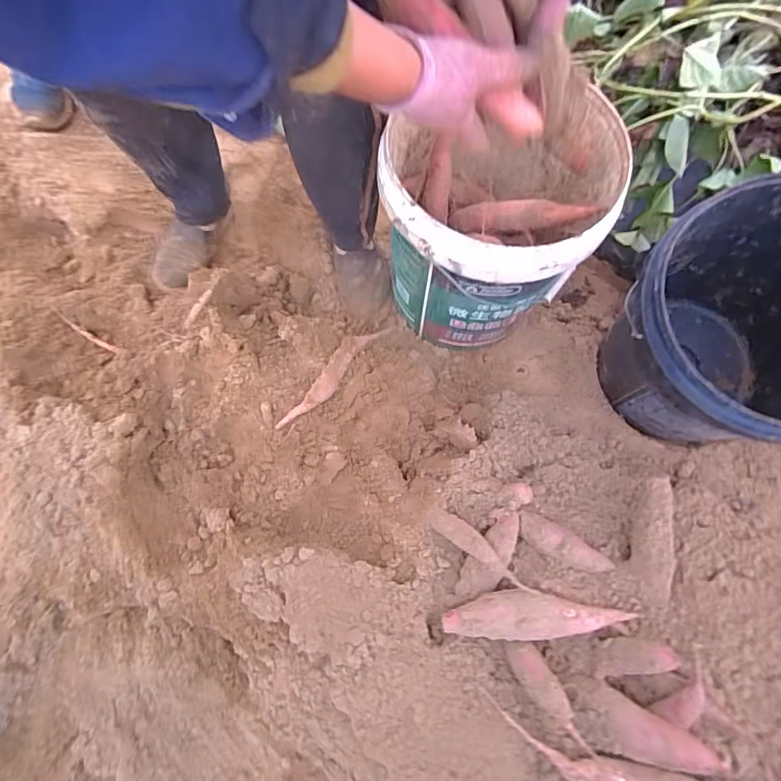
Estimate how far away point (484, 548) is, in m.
0.626
